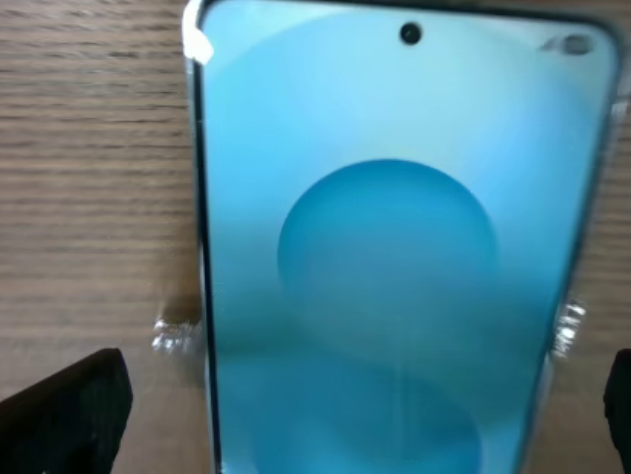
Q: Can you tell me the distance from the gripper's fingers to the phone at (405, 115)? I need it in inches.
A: 2.0 inches
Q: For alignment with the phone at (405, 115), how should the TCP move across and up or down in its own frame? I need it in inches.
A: right by 0.2 inches and up by 1.9 inches
